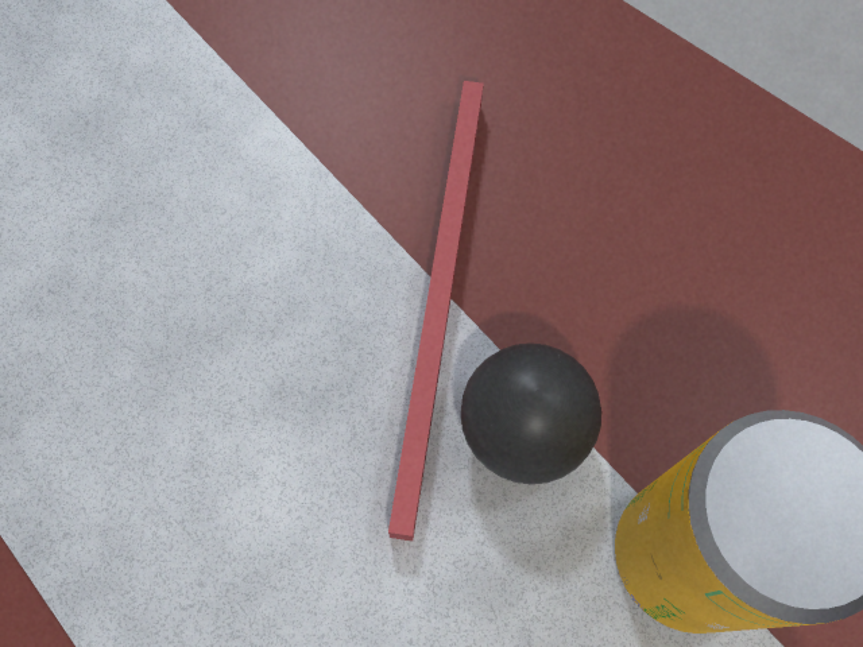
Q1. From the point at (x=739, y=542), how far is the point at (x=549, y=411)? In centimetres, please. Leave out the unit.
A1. 9.7

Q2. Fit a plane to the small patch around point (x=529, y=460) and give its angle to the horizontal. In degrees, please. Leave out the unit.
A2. 55

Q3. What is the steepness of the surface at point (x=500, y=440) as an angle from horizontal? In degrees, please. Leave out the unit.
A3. 49

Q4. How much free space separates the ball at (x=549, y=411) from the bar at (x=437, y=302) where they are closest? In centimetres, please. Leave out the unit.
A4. 1.4

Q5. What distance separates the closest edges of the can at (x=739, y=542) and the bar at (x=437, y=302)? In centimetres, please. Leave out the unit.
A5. 8.8

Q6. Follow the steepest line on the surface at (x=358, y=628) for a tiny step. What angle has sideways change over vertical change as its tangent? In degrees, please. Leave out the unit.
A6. 90

